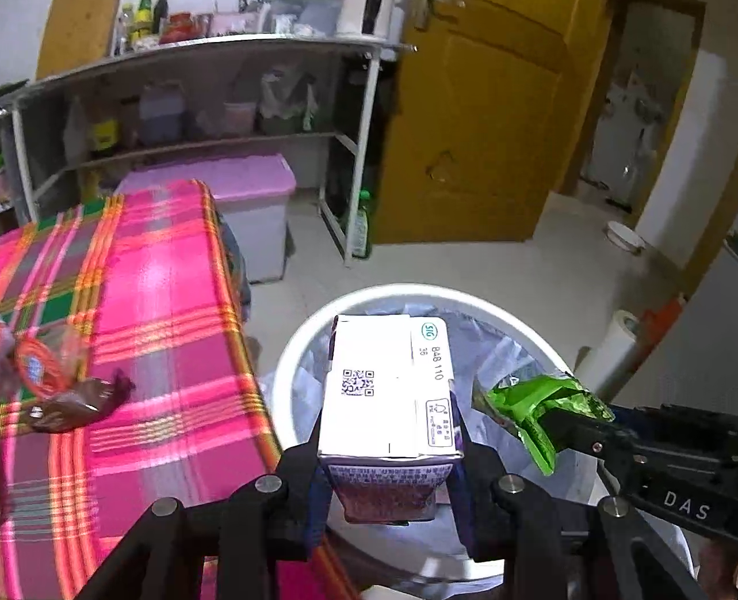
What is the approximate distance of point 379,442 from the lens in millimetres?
88

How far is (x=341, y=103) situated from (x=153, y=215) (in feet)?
3.352

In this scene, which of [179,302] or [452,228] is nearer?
[179,302]

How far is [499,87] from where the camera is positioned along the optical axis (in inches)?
40.75

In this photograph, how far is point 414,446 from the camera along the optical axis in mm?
86

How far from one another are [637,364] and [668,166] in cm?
184.0

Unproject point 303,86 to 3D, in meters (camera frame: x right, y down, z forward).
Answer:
(-0.227, -0.711, 1.012)

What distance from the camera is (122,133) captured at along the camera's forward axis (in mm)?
886

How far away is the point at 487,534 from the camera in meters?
0.060

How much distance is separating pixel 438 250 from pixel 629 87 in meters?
2.742

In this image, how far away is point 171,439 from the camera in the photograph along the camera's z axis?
15.3 cm

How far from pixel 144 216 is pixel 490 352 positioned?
15.54 inches

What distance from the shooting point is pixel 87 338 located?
0.192 meters

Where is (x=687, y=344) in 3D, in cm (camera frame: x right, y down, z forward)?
(59.1, 7.0, 45.5)

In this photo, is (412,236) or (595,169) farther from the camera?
(595,169)

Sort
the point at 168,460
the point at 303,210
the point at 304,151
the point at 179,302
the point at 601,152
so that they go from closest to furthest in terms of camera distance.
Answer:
the point at 168,460 → the point at 179,302 → the point at 304,151 → the point at 303,210 → the point at 601,152

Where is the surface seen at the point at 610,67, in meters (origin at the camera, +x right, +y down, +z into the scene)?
(1.754, -1.805, 1.757)

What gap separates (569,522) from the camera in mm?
59

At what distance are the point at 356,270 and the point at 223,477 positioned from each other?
106.5 cm

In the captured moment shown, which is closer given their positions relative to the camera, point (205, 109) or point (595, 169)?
point (205, 109)

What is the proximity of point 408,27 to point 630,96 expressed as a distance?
2.749 m

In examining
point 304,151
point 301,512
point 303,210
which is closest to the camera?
point 301,512

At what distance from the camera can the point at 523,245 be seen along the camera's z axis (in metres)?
1.562
